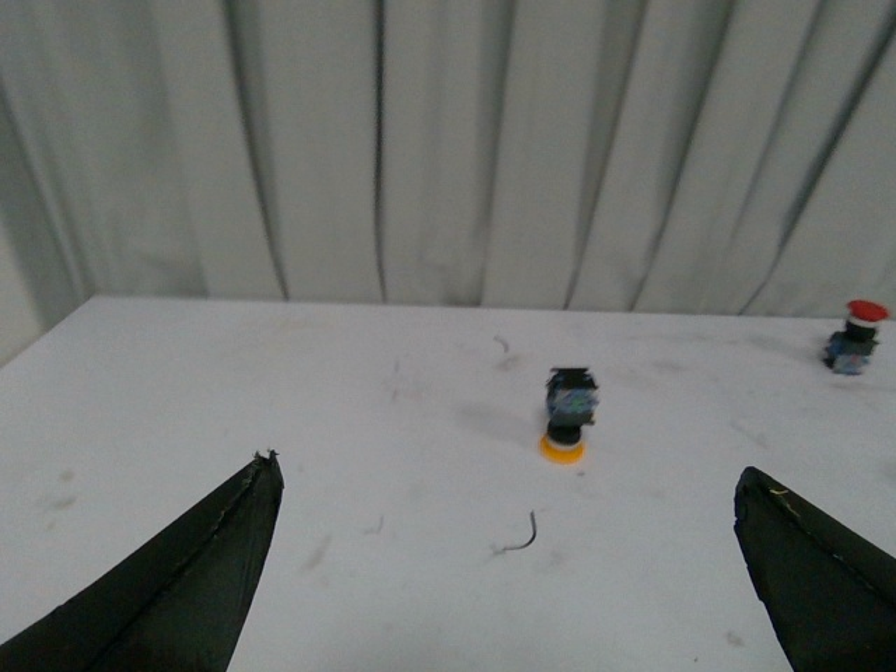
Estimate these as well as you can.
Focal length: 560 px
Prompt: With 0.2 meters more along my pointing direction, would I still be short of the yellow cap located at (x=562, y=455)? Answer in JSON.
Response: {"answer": true}

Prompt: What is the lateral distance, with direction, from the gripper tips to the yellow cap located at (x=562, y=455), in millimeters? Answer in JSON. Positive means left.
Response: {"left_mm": -86}

